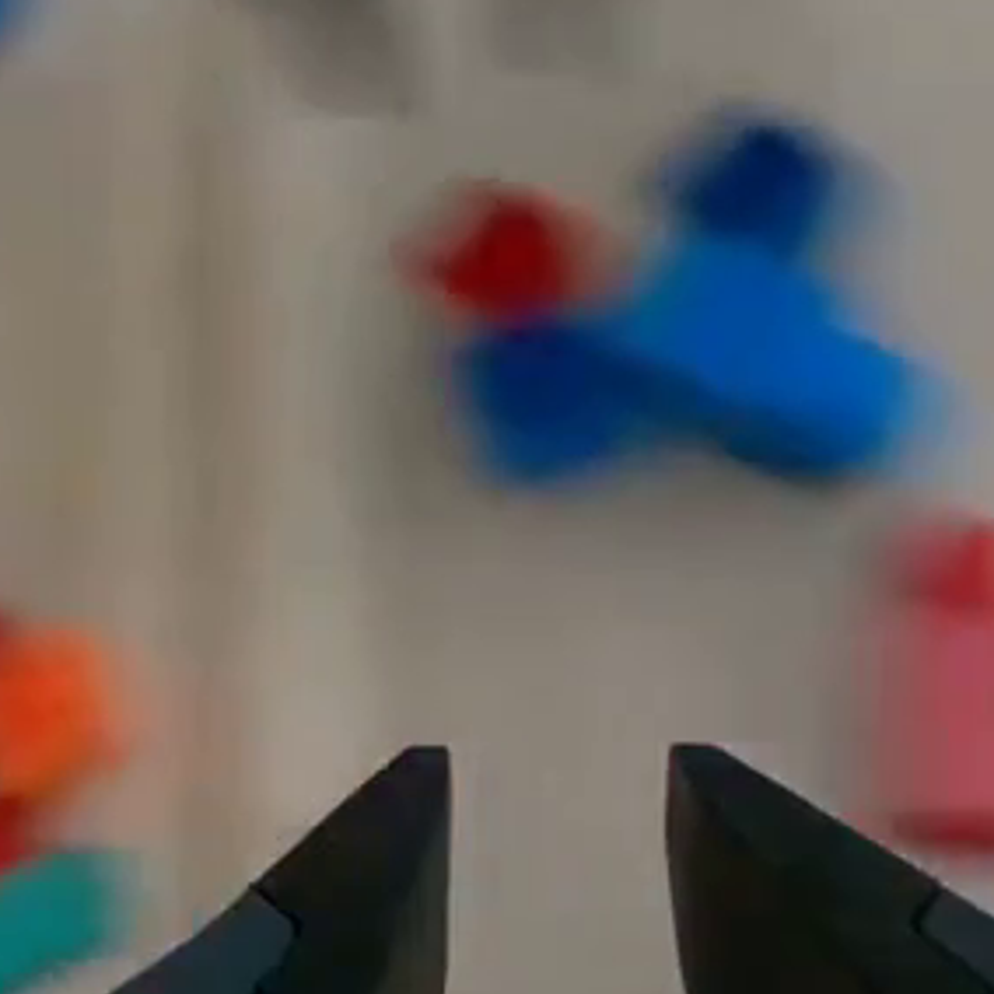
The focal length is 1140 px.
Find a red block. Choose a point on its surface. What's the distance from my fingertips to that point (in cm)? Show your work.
Where the fingertips would meet: pixel (558, 786), depth ≈ 10.9 cm
Red block: pixel (974, 691), depth ≈ 18.9 cm
Ahead = object depth - fingertip depth = 18.9 - 10.9 = 8.0 cm
Right of the fingertips ≈ 7.7 cm
Down from the fingertips ≈ -0.2 cm
Total distance = √(ahead² + right² + down²) = √(8.0² + 7.7² + (-0.2)²) = 11.1 cm
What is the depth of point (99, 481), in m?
0.324
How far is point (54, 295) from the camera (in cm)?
35.8
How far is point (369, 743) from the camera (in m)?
0.263
